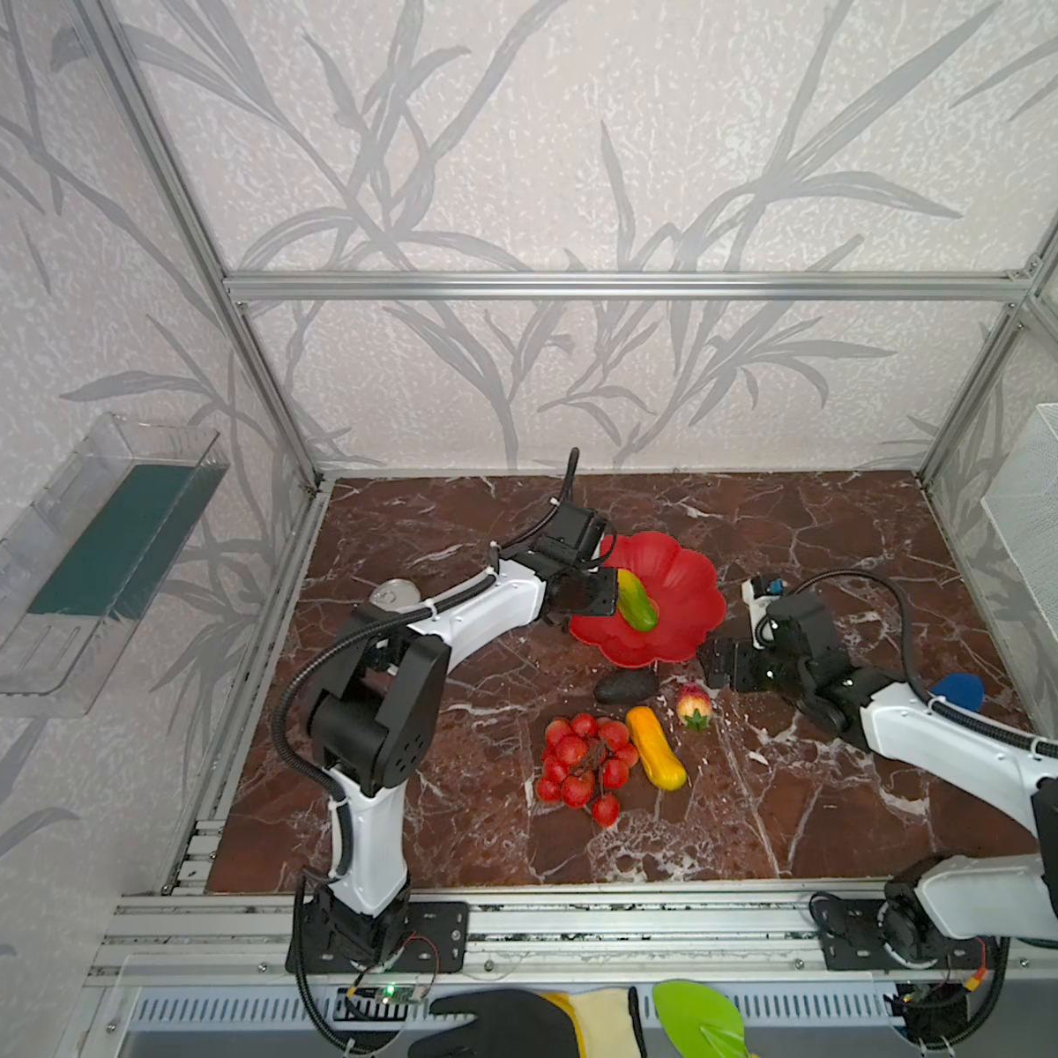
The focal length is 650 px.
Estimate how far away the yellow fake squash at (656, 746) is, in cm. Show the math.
Real size ≈ 12.2 cm
Endpoints: (635, 704), (677, 789)
Size in the image = √((677 − 635)² + (789 − 704)²) = 95 px
Distance from the camera = focal length × real size ÷ size in the image = 650 × 12.2 ÷ 95 = 83.5 cm
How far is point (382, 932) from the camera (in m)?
0.656
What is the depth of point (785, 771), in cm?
88.6
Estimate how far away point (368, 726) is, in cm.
51.2
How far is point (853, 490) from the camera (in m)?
1.222
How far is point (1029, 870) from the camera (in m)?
0.512
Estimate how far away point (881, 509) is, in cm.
119.1
